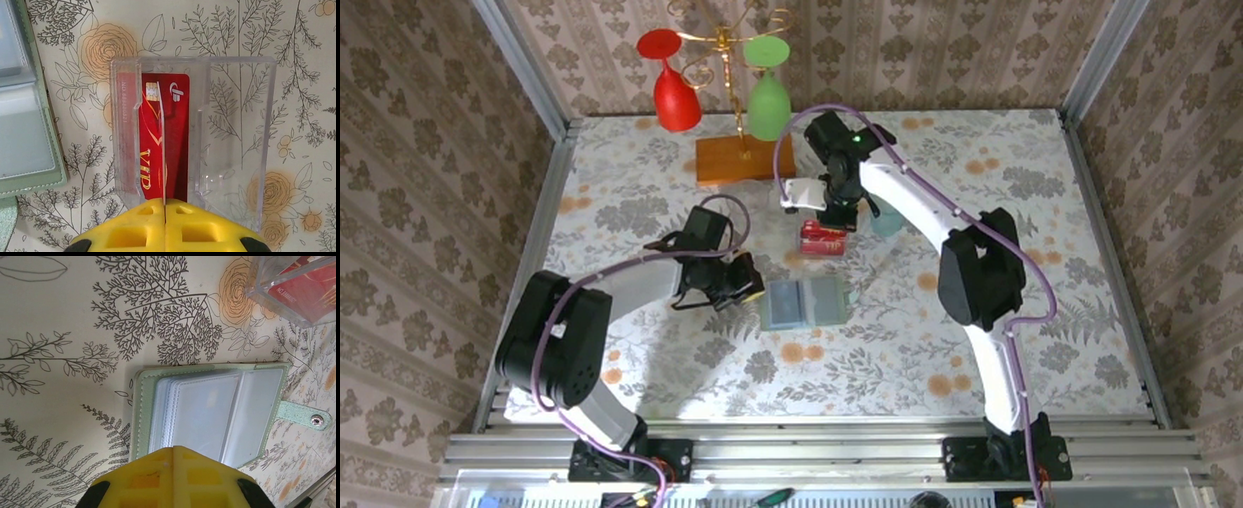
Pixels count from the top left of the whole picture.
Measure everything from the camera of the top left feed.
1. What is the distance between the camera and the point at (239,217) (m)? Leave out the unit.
0.211
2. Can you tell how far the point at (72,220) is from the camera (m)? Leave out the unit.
0.188
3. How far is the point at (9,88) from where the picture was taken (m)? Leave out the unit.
0.149
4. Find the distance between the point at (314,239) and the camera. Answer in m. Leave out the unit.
0.232
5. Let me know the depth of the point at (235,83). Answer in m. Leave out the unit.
0.181
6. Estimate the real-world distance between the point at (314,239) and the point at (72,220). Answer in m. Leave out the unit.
0.221
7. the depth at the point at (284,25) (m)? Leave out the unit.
0.176
